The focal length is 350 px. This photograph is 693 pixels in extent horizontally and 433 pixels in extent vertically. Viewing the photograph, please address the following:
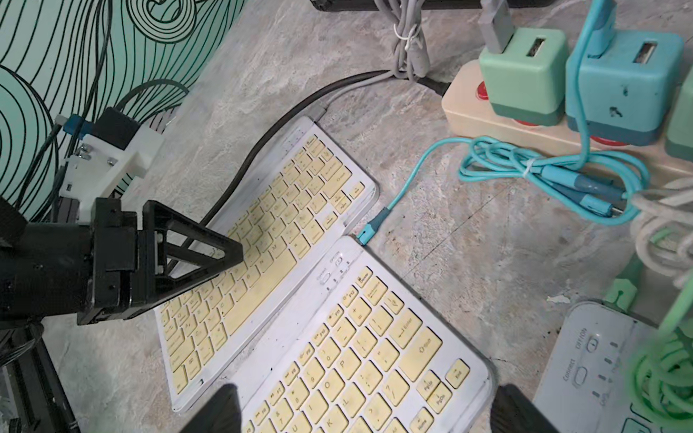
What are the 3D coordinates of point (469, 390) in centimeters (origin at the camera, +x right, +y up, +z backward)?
(7.0, -9.1, -20.1)

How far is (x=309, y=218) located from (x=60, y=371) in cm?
35.7

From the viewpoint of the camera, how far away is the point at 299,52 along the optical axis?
451 mm

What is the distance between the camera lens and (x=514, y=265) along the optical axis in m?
0.218

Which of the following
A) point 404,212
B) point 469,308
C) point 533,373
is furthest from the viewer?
point 404,212

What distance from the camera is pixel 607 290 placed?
0.617ft

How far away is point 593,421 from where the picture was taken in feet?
0.552

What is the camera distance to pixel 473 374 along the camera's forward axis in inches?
8.00

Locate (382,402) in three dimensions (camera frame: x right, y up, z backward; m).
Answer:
(0.023, -0.107, -0.223)

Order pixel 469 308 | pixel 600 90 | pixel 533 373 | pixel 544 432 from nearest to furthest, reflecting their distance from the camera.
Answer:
pixel 544 432, pixel 600 90, pixel 533 373, pixel 469 308

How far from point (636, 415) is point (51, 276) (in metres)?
0.324

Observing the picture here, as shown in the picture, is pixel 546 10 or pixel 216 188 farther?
pixel 216 188

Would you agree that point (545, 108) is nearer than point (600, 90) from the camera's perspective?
No

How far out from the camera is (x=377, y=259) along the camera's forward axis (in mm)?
271

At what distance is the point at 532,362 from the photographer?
195 millimetres

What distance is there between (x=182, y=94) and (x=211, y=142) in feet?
0.710

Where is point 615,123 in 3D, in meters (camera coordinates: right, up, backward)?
(0.135, 0.044, -0.172)

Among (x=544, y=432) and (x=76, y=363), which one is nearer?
(x=544, y=432)

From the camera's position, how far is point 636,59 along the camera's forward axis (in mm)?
148

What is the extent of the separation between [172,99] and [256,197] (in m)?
0.356

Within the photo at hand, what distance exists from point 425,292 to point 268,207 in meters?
0.185

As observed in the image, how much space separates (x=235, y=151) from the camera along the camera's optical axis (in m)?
0.434

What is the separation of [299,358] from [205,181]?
0.264 metres
